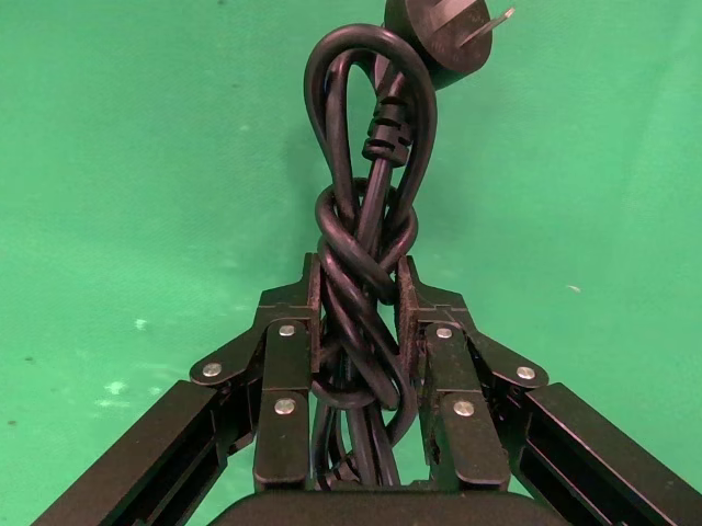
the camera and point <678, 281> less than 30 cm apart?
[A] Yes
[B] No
[A]
